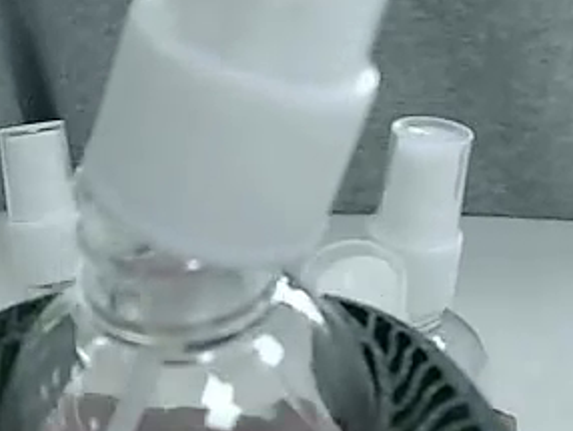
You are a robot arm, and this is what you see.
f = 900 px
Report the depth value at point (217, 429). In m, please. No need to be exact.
Its depth is about 0.10 m.

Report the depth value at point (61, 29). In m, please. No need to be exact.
Its depth is about 0.49 m.

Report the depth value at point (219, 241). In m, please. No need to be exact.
Its depth is about 0.09 m.

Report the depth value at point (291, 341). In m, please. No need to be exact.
Its depth is about 0.10 m.

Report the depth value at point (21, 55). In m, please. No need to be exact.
Its depth is about 0.51 m.

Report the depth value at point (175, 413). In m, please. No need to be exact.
Its depth is about 0.10 m.

